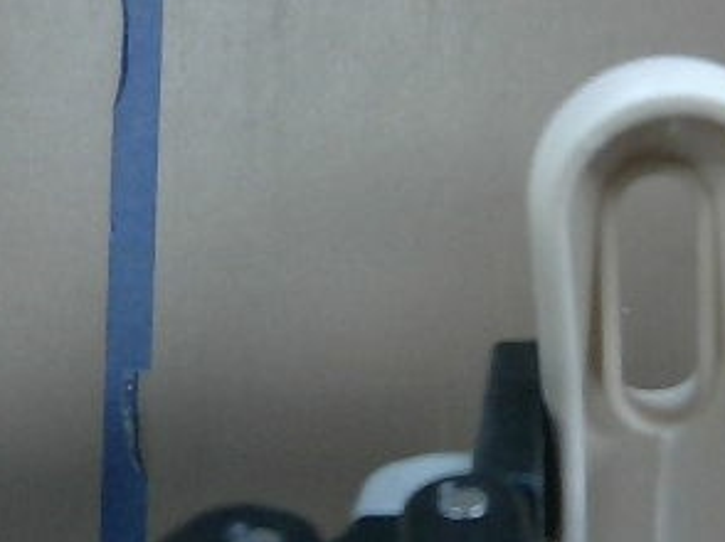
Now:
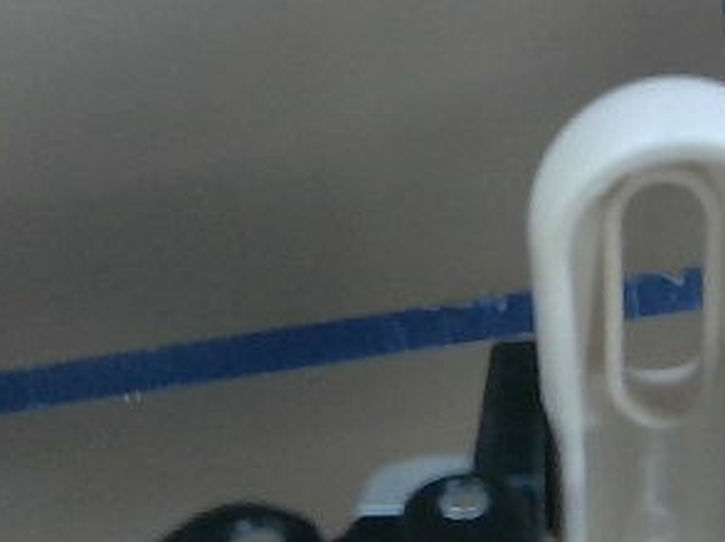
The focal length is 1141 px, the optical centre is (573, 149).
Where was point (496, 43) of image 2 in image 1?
out of view
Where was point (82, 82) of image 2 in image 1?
out of view
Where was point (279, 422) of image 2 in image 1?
out of view
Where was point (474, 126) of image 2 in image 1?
out of view
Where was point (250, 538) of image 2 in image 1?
on the gripper
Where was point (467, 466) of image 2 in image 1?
on the gripper
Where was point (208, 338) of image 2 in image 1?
out of view
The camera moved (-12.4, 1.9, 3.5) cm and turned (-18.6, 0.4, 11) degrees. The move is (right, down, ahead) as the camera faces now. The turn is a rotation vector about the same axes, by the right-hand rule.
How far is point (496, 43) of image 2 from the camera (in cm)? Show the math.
In image 1: out of view, so can't triangulate
Depth ≈ 22.0 cm
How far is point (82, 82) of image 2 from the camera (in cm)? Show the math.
In image 1: out of view, so can't triangulate
Depth ≈ 22.4 cm
